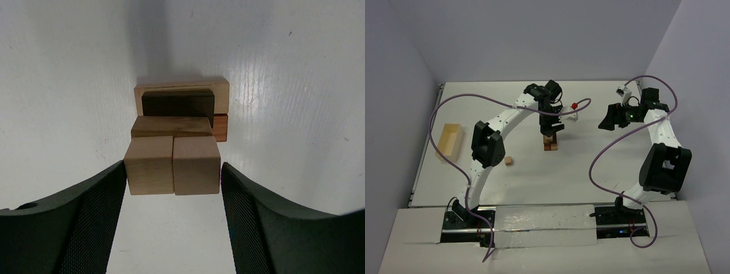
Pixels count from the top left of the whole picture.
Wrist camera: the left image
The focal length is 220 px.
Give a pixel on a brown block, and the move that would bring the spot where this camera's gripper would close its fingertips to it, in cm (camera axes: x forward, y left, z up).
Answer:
(170,125), offset (1.7, 0.2, 2.7)

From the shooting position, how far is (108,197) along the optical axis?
4.49 inches

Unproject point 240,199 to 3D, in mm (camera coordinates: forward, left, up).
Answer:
(98, -26, -27)

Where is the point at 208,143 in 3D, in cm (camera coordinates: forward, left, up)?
(14.8, -1.8, -0.4)

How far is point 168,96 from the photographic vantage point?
7.12 inches

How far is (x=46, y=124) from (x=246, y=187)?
22.5cm

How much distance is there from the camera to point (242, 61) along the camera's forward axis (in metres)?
0.208

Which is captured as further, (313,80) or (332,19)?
(313,80)

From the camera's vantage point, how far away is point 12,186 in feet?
0.904

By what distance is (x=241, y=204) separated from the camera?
9.7cm

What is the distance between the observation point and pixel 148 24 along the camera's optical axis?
0.635 ft

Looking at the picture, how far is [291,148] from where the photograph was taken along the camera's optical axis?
0.250m

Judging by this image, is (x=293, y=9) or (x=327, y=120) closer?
(x=293, y=9)

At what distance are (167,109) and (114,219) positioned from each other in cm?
9.5

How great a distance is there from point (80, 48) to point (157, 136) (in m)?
0.120

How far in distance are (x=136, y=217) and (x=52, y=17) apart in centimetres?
24.2

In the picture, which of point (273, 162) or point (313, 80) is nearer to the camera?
point (313, 80)

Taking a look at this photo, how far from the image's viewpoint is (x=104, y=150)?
25.2cm

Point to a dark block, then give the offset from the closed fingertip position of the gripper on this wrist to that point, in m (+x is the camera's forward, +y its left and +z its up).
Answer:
[178, 105], offset (0.033, -0.003, 0.044)
